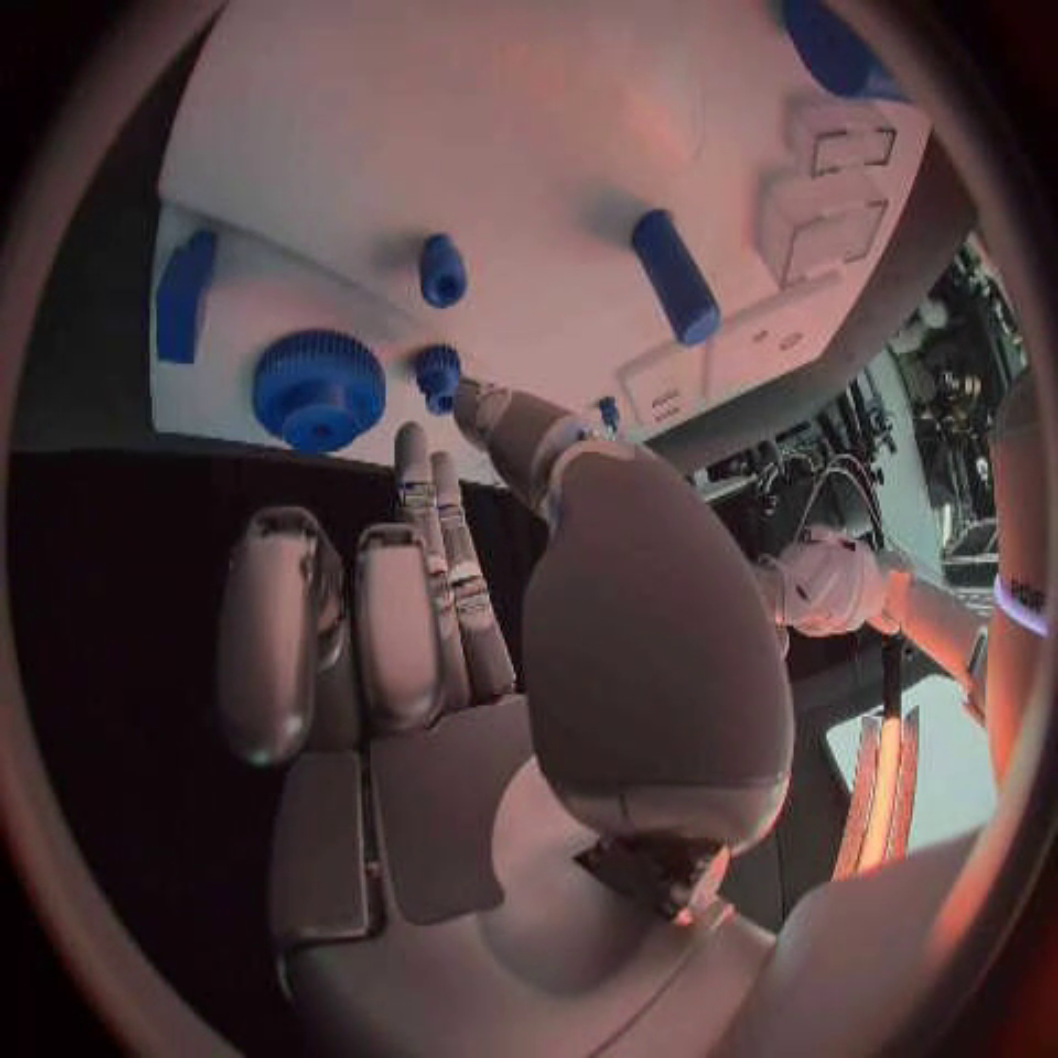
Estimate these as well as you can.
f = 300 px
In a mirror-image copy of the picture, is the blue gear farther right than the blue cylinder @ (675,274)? yes
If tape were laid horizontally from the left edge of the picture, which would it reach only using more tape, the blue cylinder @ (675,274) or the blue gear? the blue cylinder
